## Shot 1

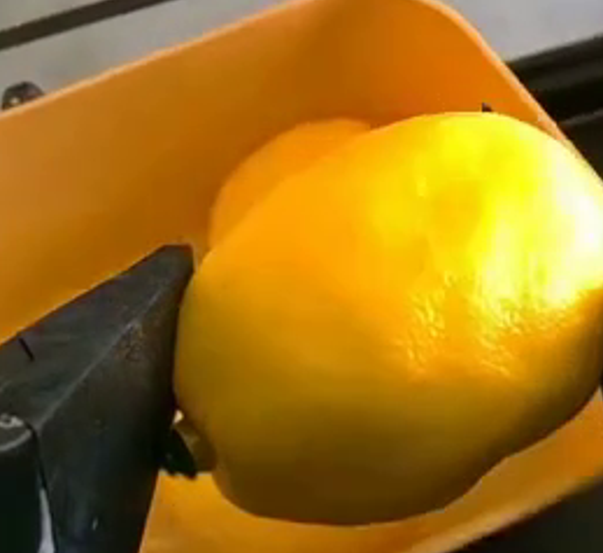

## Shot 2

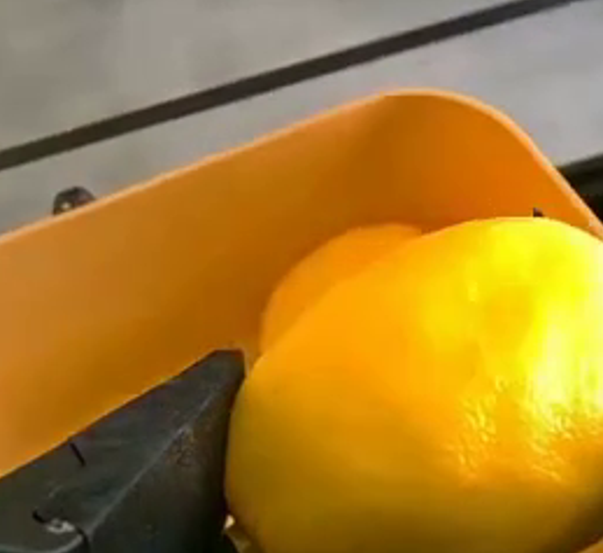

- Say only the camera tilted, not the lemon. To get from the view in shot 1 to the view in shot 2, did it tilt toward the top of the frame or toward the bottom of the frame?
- toward the top of the frame
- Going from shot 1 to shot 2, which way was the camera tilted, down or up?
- up
